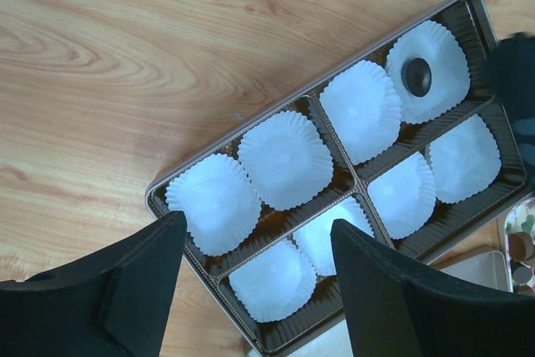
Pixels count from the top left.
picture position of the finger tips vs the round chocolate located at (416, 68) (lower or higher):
lower
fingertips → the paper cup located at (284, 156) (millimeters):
170
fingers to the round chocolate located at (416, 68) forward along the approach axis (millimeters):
198
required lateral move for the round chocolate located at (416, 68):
right
